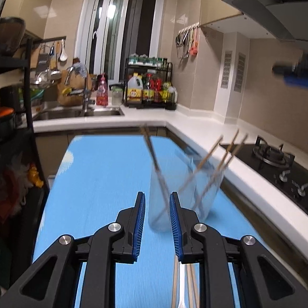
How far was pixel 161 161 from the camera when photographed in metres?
0.30

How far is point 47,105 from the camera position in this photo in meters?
1.16

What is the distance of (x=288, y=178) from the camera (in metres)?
0.45

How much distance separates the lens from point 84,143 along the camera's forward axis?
2.244 feet

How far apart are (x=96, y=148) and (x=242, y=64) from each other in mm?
1116

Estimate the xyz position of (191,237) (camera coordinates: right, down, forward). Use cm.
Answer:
(1.9, 4.3, 7.5)

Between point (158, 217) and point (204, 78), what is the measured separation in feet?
3.48

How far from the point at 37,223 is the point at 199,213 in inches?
31.51

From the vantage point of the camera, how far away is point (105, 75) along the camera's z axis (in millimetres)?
1248

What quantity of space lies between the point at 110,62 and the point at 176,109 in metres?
0.77

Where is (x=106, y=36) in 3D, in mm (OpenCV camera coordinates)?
(-453, -1100, 1178)

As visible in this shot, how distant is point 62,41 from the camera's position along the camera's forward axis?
968 mm

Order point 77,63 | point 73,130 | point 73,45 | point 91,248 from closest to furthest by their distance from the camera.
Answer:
point 91,248 < point 73,130 < point 77,63 < point 73,45

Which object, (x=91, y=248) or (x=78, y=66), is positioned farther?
(x=78, y=66)

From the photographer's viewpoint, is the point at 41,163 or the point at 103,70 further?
the point at 103,70

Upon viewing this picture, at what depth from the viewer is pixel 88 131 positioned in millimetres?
859

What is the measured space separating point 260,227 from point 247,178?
0.17 meters

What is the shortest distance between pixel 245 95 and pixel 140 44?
1051 mm

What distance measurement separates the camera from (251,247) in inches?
2.27

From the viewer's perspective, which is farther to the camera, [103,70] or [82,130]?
[103,70]

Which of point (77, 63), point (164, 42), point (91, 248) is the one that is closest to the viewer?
point (91, 248)

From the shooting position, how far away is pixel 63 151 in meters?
0.86

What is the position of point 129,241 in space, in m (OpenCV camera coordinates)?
(-0.012, 0.044, 0.071)
